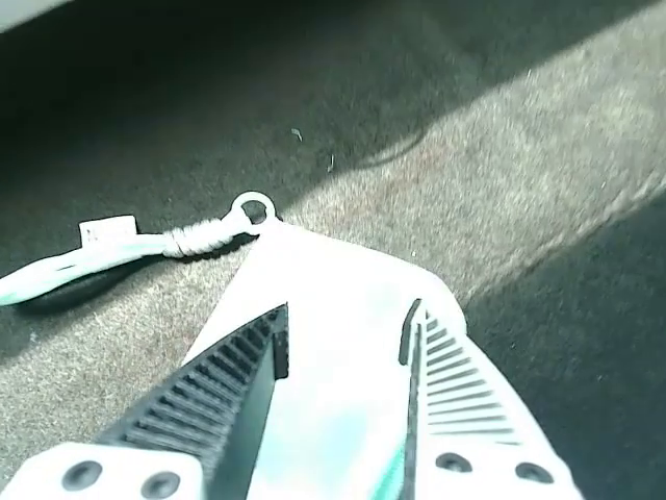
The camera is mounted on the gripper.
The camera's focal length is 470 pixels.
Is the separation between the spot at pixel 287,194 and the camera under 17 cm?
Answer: no
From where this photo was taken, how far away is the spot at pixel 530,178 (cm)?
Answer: 27.4 cm
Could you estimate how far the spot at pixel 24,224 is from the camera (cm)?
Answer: 29.6 cm
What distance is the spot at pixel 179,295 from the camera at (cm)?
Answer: 28.0 cm
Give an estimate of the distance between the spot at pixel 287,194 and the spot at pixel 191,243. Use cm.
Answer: 6.4 cm
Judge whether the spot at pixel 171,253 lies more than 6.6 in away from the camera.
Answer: yes
